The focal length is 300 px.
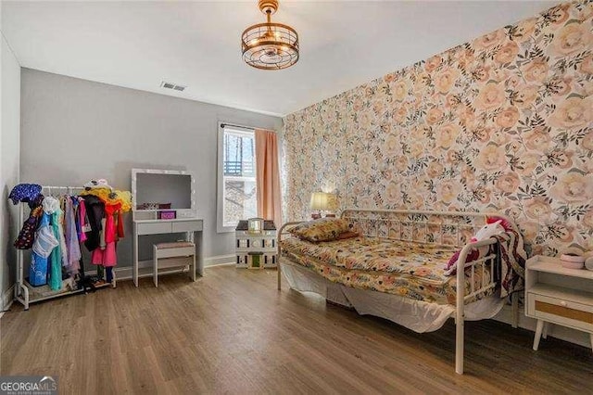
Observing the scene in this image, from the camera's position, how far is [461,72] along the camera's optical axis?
2686 mm

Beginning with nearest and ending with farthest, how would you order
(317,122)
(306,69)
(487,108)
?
1. (487,108)
2. (306,69)
3. (317,122)

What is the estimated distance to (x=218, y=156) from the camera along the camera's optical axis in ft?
14.6

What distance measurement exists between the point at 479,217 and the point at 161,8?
302 cm

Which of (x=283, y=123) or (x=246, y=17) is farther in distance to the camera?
(x=283, y=123)

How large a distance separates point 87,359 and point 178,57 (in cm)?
262

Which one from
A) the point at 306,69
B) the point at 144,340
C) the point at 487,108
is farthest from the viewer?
the point at 306,69

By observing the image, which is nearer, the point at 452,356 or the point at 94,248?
the point at 452,356

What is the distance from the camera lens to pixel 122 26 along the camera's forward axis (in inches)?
94.1

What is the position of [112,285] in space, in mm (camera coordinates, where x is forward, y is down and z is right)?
(3344, 983, -2064)

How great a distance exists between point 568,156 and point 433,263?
1210 mm

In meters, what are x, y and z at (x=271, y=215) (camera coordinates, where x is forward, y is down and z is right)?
(4.78, 0.29, -0.41)

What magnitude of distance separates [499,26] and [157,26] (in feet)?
9.05

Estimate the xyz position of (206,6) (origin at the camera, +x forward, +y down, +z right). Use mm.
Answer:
(2135, -1371, -647)

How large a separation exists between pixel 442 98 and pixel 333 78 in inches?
48.1

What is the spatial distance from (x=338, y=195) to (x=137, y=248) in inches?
100

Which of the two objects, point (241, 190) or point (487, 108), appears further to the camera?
point (241, 190)

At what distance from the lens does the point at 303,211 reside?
461 cm

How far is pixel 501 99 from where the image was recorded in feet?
8.00

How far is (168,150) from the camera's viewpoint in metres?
4.04

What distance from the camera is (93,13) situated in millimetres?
2221

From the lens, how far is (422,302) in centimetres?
201

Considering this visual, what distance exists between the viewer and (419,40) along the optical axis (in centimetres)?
261
